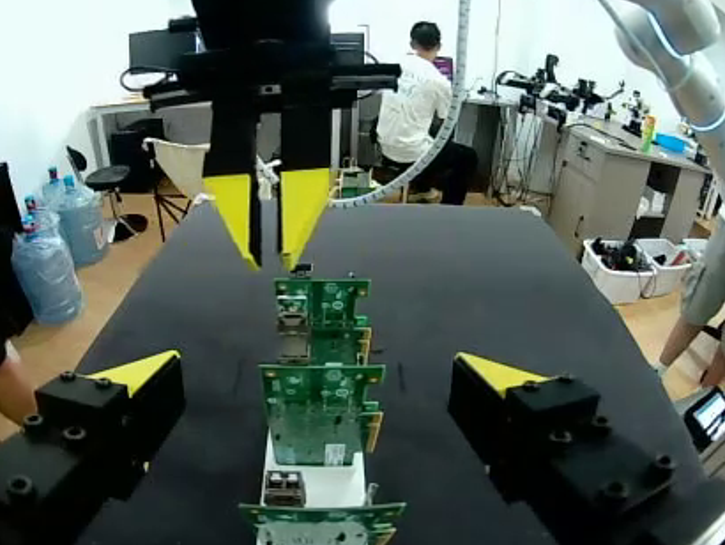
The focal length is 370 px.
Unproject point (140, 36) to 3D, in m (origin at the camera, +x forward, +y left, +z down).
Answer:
(2.039, 1.670, -1.776)

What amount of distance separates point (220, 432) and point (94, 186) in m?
2.011

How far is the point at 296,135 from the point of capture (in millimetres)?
156

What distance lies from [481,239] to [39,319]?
1768 mm

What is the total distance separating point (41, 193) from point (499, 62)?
3.314 m

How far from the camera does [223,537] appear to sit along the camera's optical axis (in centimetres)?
21.5

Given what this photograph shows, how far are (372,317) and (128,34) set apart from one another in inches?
124.94

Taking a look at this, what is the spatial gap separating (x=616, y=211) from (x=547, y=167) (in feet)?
2.119

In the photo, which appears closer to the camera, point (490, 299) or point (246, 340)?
point (246, 340)

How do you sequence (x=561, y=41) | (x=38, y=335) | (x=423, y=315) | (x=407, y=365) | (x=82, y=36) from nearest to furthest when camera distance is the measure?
(x=407, y=365) < (x=423, y=315) < (x=38, y=335) < (x=82, y=36) < (x=561, y=41)

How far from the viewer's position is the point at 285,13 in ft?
0.469

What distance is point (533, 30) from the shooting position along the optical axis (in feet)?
7.459

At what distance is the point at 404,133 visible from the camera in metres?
1.963

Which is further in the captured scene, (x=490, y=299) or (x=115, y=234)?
(x=115, y=234)

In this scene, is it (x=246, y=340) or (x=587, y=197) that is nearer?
(x=246, y=340)

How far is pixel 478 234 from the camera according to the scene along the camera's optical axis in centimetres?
62.9

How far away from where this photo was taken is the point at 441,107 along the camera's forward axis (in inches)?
74.97

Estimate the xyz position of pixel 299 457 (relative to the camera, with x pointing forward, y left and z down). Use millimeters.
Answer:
(241, 41, 134)

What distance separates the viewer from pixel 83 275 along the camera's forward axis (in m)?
1.541

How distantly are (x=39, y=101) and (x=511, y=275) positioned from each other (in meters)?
2.421

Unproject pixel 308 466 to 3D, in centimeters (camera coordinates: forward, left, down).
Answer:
(25.0, 3.5, 14.6)

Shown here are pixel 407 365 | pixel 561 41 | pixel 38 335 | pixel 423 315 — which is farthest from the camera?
pixel 561 41

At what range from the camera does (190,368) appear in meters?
0.345
